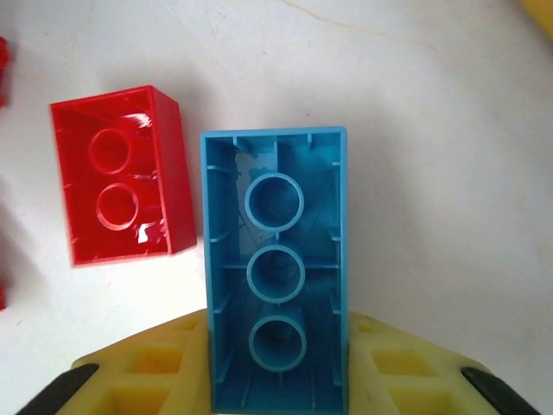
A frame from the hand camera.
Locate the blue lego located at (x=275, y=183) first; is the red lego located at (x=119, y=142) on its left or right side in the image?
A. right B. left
B. left
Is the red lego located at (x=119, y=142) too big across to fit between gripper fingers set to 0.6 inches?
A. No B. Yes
B. Yes
